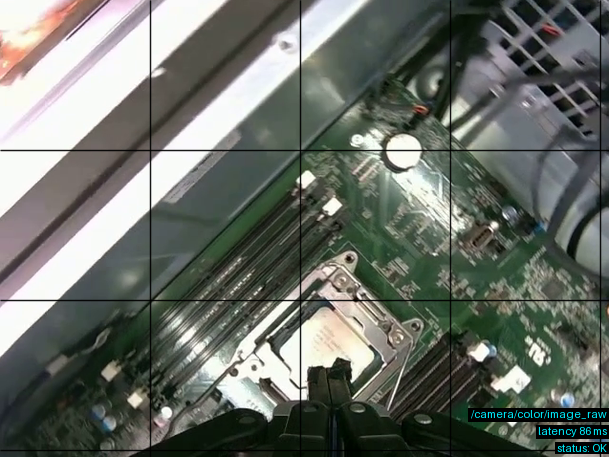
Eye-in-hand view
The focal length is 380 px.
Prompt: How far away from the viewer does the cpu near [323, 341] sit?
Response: 8.4 inches

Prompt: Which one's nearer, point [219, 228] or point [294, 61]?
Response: point [294, 61]

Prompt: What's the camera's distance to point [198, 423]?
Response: 8.6 inches

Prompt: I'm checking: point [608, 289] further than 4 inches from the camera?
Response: yes

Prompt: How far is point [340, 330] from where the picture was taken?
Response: 8.4 inches

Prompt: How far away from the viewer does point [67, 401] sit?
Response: 8.5 inches

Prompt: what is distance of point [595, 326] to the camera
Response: 8.9 inches

